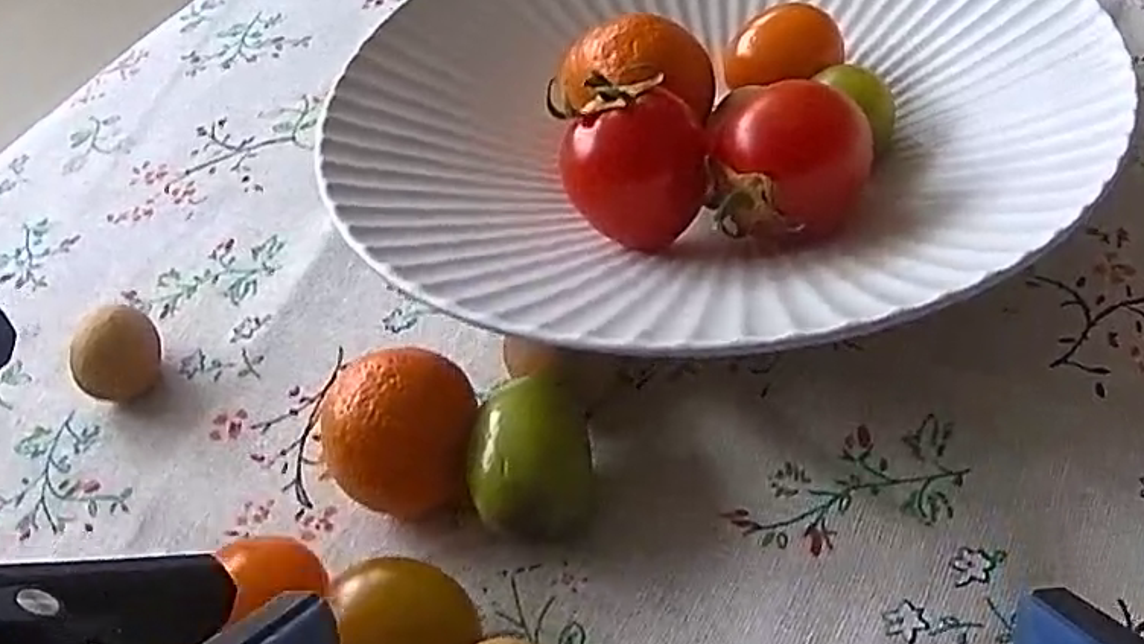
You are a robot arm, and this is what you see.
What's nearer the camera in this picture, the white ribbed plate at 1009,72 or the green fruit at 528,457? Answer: That would be the green fruit.
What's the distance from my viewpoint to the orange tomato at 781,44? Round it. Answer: Approximately 0.30 metres.
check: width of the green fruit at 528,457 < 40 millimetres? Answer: Yes.
